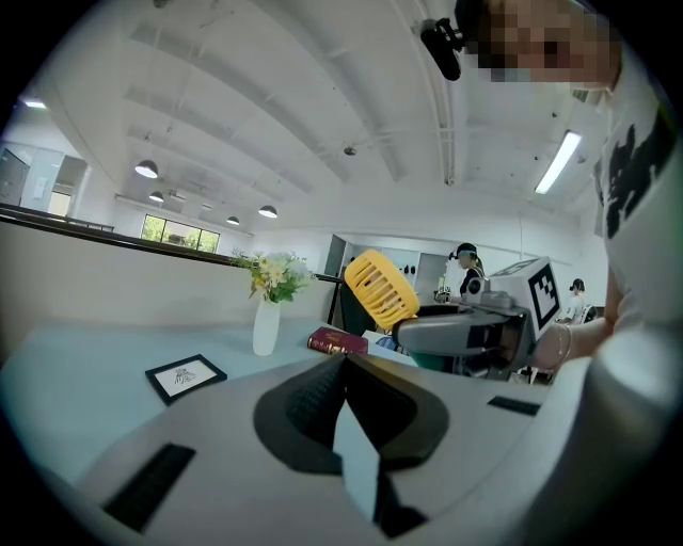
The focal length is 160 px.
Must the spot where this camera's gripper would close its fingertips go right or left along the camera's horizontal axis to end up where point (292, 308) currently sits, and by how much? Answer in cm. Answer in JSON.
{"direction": "left", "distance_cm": 27.5}

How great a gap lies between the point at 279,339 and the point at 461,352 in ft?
2.010

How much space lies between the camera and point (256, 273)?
1.245 feet

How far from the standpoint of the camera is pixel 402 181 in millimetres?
3399

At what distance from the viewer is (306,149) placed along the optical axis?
3093 millimetres

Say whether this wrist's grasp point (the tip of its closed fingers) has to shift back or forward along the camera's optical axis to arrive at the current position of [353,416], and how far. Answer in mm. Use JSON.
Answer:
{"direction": "forward", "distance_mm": 173}

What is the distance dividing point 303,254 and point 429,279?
3883 mm

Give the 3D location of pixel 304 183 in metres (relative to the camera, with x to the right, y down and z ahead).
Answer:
(-1.116, -2.774, 4.524)

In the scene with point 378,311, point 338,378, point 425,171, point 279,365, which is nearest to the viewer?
point 338,378

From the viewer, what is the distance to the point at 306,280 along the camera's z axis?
1.491ft

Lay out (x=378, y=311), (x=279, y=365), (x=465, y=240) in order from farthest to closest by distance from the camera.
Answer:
(x=465, y=240) > (x=279, y=365) > (x=378, y=311)

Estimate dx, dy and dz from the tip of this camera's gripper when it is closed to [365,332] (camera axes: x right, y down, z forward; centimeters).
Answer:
(18.6, 41.1, 111.2)

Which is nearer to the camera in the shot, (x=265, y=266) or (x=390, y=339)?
(x=265, y=266)

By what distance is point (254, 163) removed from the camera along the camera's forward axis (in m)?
3.565

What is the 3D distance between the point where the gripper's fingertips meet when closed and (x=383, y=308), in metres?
0.039

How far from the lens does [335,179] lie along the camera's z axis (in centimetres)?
406.9

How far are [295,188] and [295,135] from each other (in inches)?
82.40

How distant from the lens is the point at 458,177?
2484 millimetres

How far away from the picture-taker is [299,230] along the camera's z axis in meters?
5.188

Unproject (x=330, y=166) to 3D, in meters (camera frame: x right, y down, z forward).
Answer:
(-0.257, -2.600, 3.484)

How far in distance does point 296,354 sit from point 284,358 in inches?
2.15

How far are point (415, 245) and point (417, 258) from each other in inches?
16.27

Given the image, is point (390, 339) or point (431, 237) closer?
point (390, 339)

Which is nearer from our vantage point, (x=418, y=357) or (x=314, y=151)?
(x=418, y=357)

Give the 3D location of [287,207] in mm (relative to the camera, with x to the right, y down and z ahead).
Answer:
(-1837, -2292, 5171)

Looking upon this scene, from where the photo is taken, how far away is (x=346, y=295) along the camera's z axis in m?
1.119

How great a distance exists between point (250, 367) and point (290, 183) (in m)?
5.168
